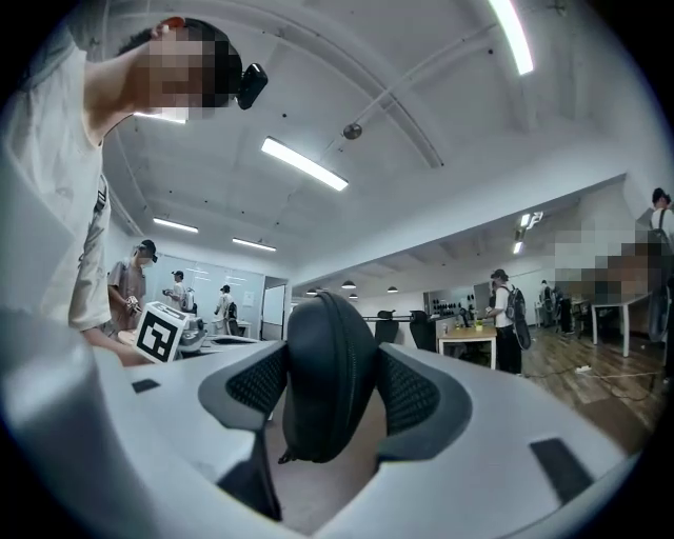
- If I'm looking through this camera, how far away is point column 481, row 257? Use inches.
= 171
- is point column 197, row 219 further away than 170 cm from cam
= Yes
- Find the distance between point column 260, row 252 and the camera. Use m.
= 5.25
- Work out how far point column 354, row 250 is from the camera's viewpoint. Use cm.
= 353
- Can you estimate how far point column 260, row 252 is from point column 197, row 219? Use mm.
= 2363
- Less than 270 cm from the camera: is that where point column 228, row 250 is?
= No
